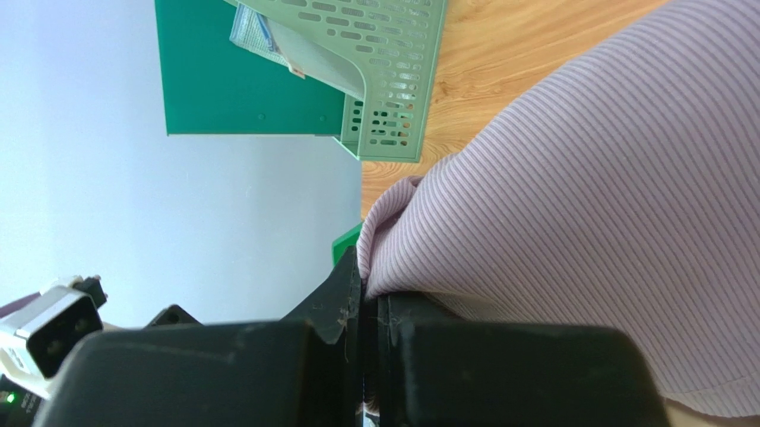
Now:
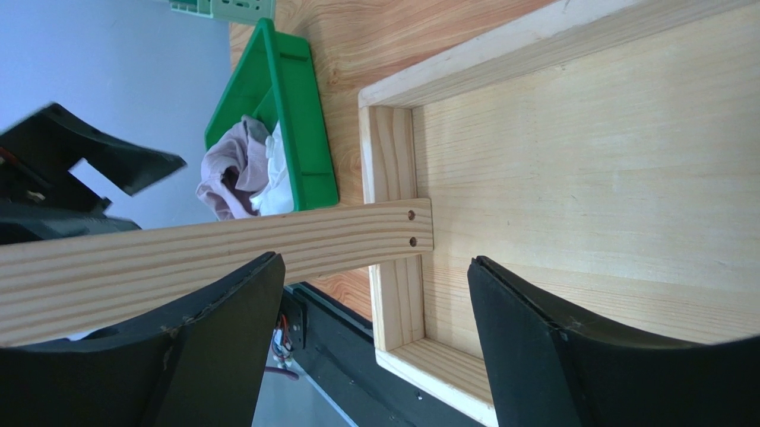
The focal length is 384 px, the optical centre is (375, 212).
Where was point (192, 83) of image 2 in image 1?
[322, 184]
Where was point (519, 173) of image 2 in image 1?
out of view
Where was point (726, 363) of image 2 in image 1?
on the gripper
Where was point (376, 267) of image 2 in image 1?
out of view
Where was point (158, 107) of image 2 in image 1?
[289, 209]
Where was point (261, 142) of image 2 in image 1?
hidden
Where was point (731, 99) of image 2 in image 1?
out of view
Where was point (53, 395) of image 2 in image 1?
on the gripper
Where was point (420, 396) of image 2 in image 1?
out of view
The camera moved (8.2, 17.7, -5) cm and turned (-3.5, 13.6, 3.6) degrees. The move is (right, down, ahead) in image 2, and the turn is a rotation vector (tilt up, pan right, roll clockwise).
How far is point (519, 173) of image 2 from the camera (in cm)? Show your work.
In image 1: out of view, so can't triangulate
Estimated depth: about 25.6 cm
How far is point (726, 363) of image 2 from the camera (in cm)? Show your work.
In image 1: it moves with the camera, so can't triangulate
Estimated depth: about 4.2 cm
